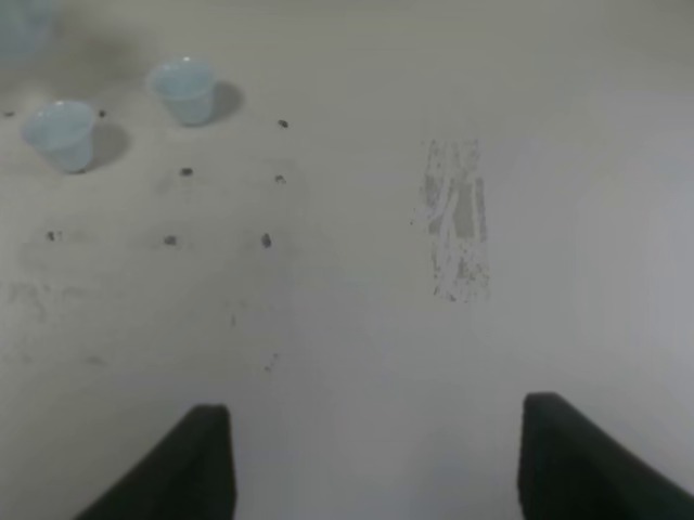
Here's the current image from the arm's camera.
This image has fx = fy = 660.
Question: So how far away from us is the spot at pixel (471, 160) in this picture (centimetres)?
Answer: The spot at pixel (471, 160) sits about 53.5cm away.

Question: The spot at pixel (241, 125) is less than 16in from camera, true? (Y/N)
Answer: N.

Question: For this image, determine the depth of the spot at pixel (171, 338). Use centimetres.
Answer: The camera is 42.6cm from the spot at pixel (171, 338).

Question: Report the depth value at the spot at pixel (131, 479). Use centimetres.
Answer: I'd estimate 9.0cm.

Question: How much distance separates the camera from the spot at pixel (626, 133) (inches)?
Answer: 21.8in.

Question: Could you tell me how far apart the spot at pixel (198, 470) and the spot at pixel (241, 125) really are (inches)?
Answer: ~19.6in

